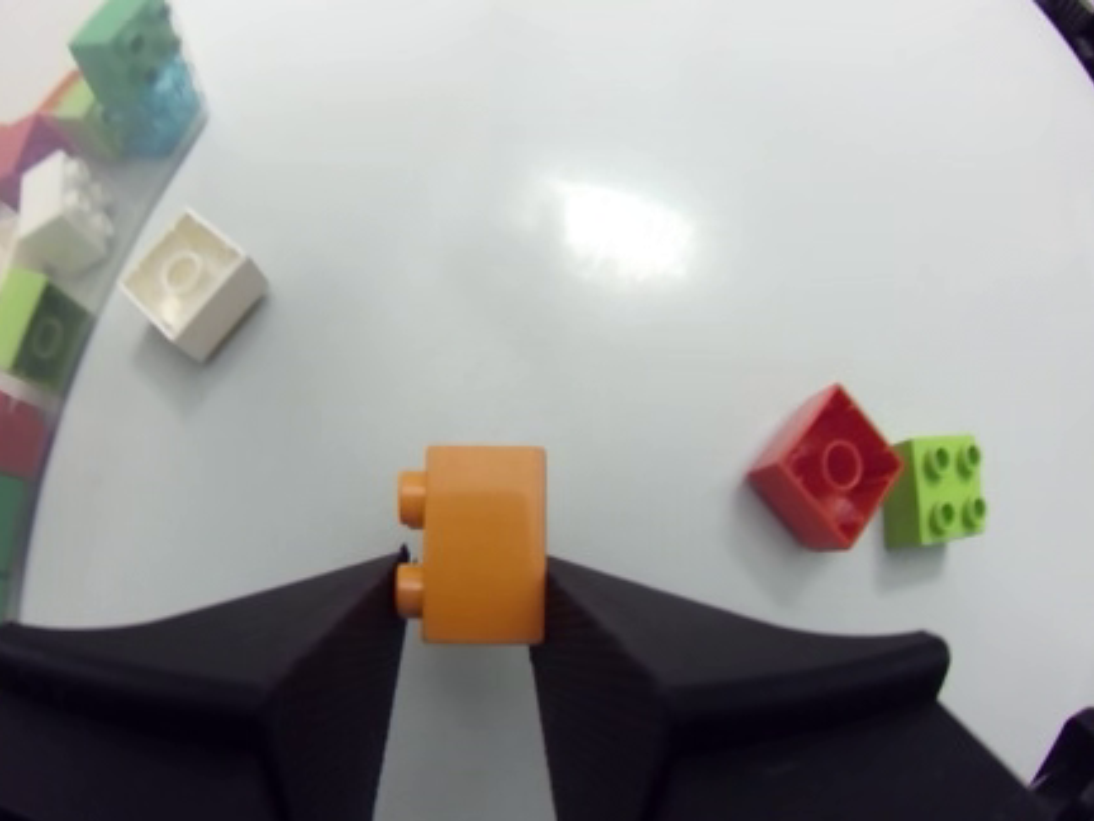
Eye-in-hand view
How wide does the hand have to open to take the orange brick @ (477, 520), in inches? approximately 0.8 in
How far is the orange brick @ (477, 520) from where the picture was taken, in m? approximately 0.095 m
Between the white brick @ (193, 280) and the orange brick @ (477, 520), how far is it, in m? approximately 0.109 m
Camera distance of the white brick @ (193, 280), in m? approximately 0.146 m
